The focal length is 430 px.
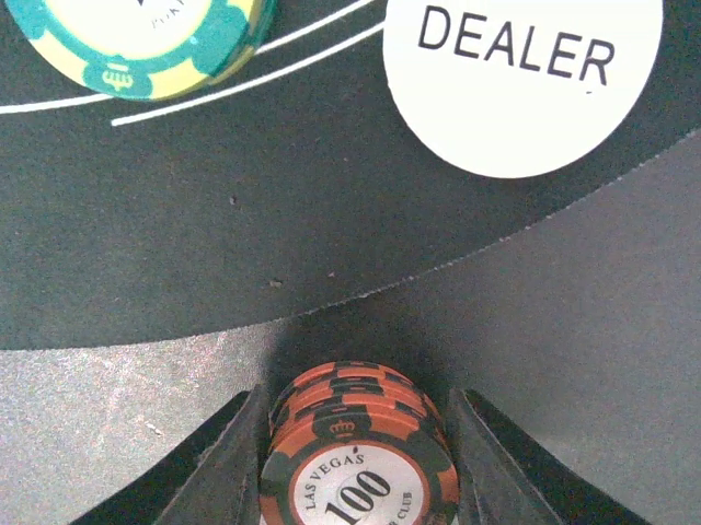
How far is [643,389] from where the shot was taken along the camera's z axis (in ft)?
0.325

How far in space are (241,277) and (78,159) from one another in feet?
0.129

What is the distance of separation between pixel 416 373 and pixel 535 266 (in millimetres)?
35

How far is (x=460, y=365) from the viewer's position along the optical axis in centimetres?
9.8

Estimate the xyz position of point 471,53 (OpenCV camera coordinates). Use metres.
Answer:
(0.022, -0.037, 0.074)

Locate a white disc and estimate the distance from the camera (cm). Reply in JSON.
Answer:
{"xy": [525, 77], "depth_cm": 7.5}

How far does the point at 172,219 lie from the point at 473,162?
60mm

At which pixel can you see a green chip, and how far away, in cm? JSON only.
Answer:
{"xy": [144, 45], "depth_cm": 6.5}

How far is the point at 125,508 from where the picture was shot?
5.1 cm

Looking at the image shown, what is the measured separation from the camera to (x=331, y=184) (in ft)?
0.278

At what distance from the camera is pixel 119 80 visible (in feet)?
0.221

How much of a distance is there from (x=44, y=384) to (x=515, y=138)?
0.117 meters

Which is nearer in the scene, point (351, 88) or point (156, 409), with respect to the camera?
point (351, 88)

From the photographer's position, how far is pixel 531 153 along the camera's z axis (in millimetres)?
79

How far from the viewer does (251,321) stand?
9.3 centimetres

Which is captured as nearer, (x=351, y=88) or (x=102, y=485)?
(x=351, y=88)

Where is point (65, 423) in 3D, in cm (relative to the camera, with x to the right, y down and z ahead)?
(-6.9, 3.9, 10.4)

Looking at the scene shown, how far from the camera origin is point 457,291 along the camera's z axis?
0.305 feet

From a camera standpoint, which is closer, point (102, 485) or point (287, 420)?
point (287, 420)
